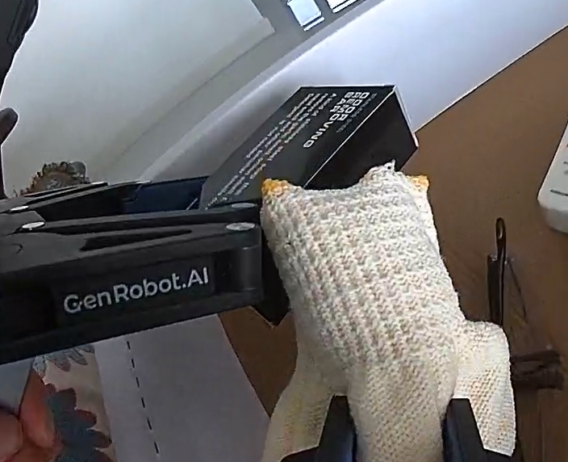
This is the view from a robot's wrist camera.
Prompt: Which one is less deep in the scene, point x=221, y=77 or point x=456, y=334?
Response: point x=456, y=334

Prompt: Could you estimate how far point x=391, y=142 is from the camera (centimeters)?
Response: 19.4

Prompt: What depth would a depth sensor at the camera report for point x=369, y=77 (centimeters)?
Response: 28.1

Prompt: What depth would a depth sensor at the camera report for point x=240, y=220 (centimeters)?
Response: 13.4

Prompt: Can you estimate how far point x=369, y=77 is from point x=221, y=77 (centimeters)?
Response: 176.8

Prompt: Say the depth of point x=156, y=190. Answer in centimeters.
Response: 20.7

Prompt: What's the depth of point x=189, y=405 in this frame (centimeters)?
Response: 19.0

